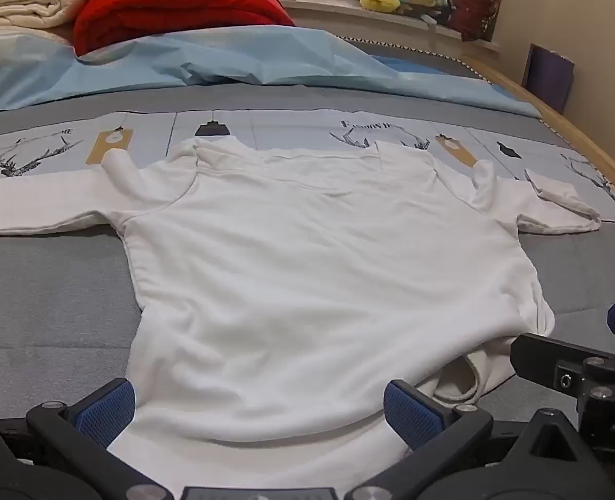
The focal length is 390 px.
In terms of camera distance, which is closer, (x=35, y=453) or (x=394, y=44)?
(x=35, y=453)

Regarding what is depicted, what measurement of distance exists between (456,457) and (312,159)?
50.8 cm

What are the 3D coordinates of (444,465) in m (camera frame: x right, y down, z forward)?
(0.030, 0.044, 0.068)

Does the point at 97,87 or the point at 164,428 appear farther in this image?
the point at 97,87

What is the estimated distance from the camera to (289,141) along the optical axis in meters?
0.589

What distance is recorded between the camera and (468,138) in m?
0.728

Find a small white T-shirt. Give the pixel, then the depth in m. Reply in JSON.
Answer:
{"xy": [323, 264], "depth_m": 0.367}

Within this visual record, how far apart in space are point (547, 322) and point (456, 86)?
2.893 ft

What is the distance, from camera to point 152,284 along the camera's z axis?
1.044 ft

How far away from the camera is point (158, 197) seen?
42.8 centimetres

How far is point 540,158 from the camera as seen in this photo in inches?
29.23

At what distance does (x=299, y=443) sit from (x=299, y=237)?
0.212 metres

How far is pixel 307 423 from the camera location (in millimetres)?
241

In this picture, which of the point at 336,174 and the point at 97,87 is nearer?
the point at 336,174

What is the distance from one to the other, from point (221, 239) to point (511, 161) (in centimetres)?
61.2

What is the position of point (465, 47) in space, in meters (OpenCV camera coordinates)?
(0.702, -0.888, 1.412)

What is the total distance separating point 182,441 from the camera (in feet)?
0.719

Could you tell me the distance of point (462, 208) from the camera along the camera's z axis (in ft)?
1.583
